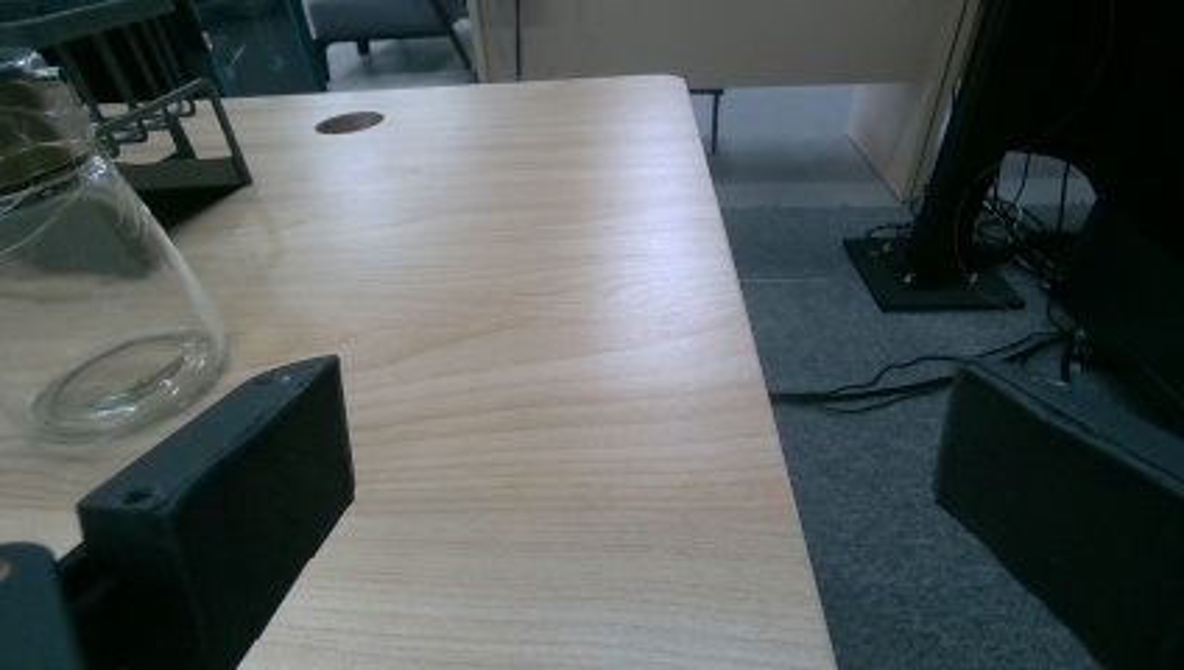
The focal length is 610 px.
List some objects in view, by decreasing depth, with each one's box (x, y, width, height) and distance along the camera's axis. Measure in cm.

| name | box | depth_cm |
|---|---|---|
| black cable | [768, 329, 302, 84] | 114.7 |
| black monitor stand | [843, 0, 341, 310] | 106.2 |
| clear glass carafe | [0, 50, 226, 391] | 18.0 |

